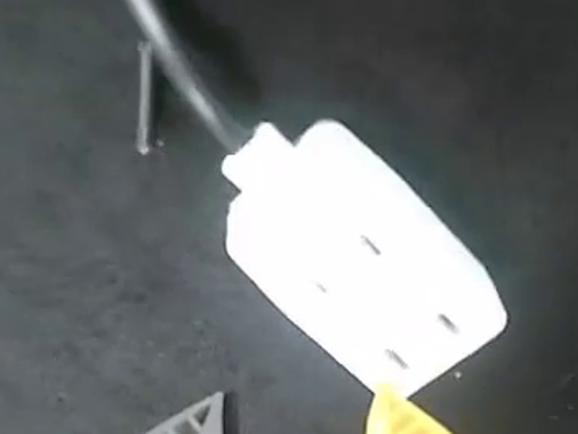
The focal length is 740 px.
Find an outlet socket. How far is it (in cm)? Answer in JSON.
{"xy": [360, 263], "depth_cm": 13.5}
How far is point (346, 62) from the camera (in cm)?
13.3
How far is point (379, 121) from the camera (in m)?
0.14
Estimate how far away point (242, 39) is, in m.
0.13
